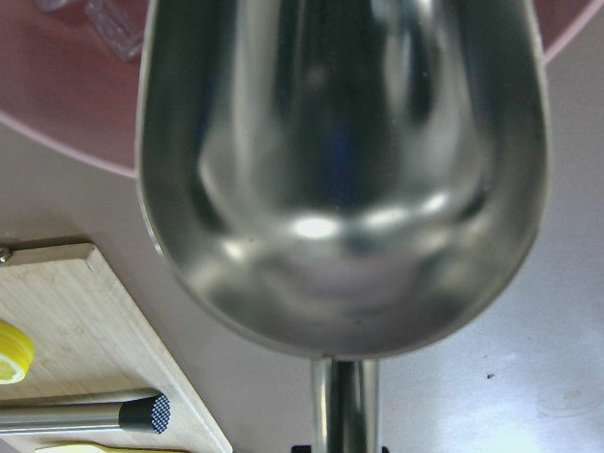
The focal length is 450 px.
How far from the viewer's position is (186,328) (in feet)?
1.195

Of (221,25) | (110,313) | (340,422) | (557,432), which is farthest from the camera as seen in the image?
(557,432)

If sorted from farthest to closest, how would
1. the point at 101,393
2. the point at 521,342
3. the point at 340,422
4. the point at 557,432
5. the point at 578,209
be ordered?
the point at 557,432
the point at 101,393
the point at 521,342
the point at 578,209
the point at 340,422

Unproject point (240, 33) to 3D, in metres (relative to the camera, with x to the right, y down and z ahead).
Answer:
(-0.019, -0.058, 0.136)

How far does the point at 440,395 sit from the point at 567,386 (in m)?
0.111

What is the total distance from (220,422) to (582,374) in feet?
1.144

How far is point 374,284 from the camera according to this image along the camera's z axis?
0.132 metres

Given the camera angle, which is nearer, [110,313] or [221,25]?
[221,25]

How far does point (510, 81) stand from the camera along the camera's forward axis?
0.137 metres

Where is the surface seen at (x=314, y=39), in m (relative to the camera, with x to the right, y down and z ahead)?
(0.004, -0.056, 0.135)

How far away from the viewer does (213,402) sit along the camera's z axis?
17.46 inches

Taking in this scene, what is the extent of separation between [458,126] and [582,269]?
0.741 feet

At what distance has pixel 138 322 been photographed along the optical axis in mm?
345

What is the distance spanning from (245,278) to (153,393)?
12.66 inches

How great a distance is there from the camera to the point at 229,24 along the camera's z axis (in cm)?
13.5

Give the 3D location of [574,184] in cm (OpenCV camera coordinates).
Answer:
(15.7, -2.4, 25.8)

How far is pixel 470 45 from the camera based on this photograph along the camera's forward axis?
13.4 cm

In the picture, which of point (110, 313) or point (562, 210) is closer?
point (562, 210)

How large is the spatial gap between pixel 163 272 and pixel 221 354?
107mm

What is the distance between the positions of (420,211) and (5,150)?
0.799 ft

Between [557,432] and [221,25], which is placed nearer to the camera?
[221,25]

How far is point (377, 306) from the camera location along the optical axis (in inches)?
5.10

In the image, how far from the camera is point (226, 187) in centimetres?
13.9
